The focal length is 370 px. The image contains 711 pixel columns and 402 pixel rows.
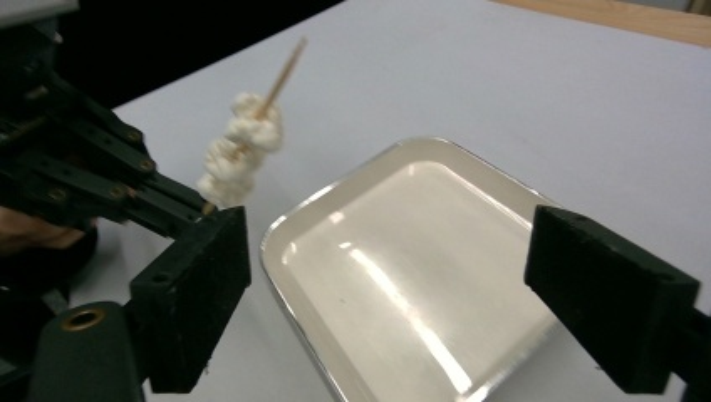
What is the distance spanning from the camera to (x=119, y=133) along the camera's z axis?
185mm

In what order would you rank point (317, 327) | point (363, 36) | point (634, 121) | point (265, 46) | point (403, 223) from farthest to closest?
point (265, 46), point (363, 36), point (634, 121), point (403, 223), point (317, 327)

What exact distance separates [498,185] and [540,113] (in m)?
0.097

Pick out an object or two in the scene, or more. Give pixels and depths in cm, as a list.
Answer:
- tray (420, 252): 21.7 cm

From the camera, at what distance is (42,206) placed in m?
0.158

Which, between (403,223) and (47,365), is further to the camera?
(403,223)

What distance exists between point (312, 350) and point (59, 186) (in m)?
0.136

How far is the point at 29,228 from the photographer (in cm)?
18.7

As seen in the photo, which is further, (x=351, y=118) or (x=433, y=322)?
(x=351, y=118)

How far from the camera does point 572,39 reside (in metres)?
0.344

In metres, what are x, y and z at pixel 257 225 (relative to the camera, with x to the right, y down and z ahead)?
(-0.070, 0.018, 0.265)

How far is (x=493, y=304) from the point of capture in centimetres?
18.6

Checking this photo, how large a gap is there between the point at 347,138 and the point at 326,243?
11.1 centimetres

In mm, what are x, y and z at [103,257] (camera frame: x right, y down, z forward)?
(-191, 43, 275)

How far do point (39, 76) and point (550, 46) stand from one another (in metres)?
0.385

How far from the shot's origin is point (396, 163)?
10.43 inches

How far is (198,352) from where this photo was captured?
2.86 inches

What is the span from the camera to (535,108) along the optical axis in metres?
0.286
